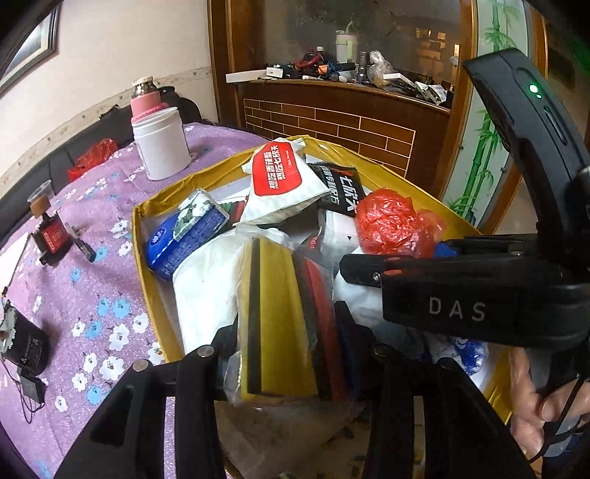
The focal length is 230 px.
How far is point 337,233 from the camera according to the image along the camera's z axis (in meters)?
0.161

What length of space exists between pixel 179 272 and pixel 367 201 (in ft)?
0.451

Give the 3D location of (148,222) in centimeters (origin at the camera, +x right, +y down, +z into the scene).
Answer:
(-15.0, -2.6, 19.7)

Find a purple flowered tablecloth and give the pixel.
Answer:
[92, 295]

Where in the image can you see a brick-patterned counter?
(350, 129)

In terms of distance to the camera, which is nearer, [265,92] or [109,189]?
[109,189]

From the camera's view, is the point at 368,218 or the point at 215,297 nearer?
the point at 215,297

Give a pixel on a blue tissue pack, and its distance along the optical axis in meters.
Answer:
[184,236], 0.155 meters

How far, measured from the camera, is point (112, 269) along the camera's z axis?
7.29 inches

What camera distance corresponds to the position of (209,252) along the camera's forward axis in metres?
0.134

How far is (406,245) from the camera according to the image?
12.7 centimetres

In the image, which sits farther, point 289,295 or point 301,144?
point 301,144

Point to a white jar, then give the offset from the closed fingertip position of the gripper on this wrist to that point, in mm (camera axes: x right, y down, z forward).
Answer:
(162,147), offset (-203, -190, 153)

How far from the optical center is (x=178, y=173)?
1.044 ft

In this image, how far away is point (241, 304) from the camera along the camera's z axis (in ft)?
0.291

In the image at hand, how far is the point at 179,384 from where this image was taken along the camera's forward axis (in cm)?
5.5

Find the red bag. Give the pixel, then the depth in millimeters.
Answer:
[395, 228], 134 millimeters

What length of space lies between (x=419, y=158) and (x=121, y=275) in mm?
854

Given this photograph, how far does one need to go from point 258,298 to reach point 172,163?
12.80 inches

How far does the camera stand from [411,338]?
11.9cm

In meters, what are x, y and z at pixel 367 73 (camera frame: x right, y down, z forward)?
(0.284, -0.682, 0.657)

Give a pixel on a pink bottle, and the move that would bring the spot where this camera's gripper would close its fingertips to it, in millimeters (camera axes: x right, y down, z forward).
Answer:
(146,100), offset (-305, -340, 187)

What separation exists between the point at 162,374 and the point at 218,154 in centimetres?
34.8
